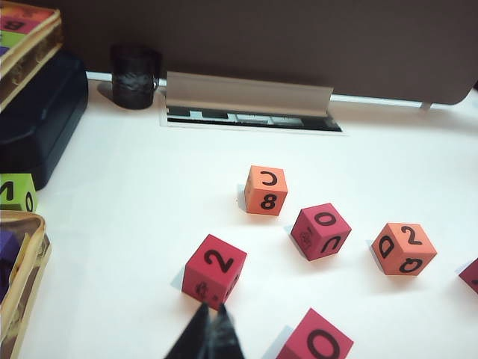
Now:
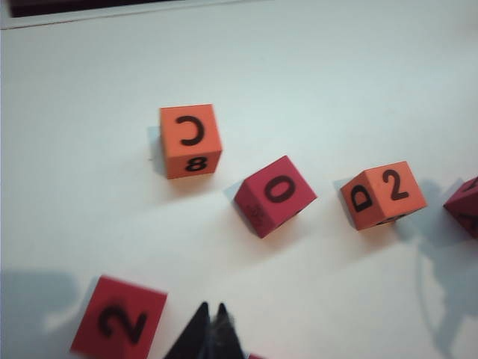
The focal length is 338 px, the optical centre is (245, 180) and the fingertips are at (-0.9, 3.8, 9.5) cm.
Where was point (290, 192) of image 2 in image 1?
[332, 222]
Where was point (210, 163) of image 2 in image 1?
[277, 203]
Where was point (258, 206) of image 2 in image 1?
[309, 227]
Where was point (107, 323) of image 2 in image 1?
[209, 257]
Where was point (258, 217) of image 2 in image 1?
[308, 239]
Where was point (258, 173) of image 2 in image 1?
[310, 208]
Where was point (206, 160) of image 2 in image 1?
[275, 199]
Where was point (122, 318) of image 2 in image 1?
[218, 257]
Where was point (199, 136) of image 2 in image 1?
[274, 182]
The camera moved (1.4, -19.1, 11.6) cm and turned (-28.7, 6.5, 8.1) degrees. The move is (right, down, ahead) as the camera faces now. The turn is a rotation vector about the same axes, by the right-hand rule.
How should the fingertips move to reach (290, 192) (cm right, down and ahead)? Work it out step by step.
Match in image 1: (332, 222)
Lens distortion: small
Corrected for the turn = (332, 222) rotated by (28.7, -6.5, -8.1) degrees = (289, 36)
Disparity in y = 36 - 192 = -156 px
Pixels from centre = 36 - 180 = -144 px
Depth = (focal length * move down - pixels from centre * move ahead) / disparity = (338 * (-19.1) - (-144) * 11.6) / (-156) = (-6455.8 - (-1670.4)) / (-156) = -4785.4 / (-156) = 30.7 cm
Right of the camera = (x - centre x) * depth / focal length = (290 - 245) * 30.7 / 338 = 4.1 cm
Down from the camera = (y - centre y) * depth / focal length = (192 - 180) * 30.7 / 338 = 1.1 cm
From the fingertips = (right, down, depth) - fingertips = (4.1, 1.1, 30.7) - (-0.9, 3.8, 9.5) = (5.0, -2.7, 21.2) cm
Would the fingertips close on that exact spot? no
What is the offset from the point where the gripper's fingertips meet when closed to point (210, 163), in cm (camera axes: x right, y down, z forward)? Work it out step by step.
Match in image 1: (277, 203)
Lens distortion: small
Corrected for the turn = (277, 203) rotated by (28.7, -6.5, -8.1) degrees = (229, 22)
Disparity in y = 22 - 163 = -141 px
Pixels from centre = 22 - 180 = -158 px
Depth = (focal length * move down - pixels from centre * move ahead) / disparity = (338 * (-19.1) - (-158) * 11.6) / (-141) = (-6455.8 - (-1832.8)) / (-141) = -4623 / (-141) = 32.8 cm
Right of the camera = (x - centre x) * depth / focal length = (210 - 245) * 32.8 / 338 = -3.4 cm
Down from the camera = (y - centre y) * depth / focal length = (163 - 180) * 32.8 / 338 = -1.6 cm
From the fingertips = (right, down, depth) - fingertips = (-3.4, -1.6, 32.8) - (-0.9, 3.8, 9.5) = (-2.5, -5.4, 23.3) cm
Would the fingertips close on that exact spot? no
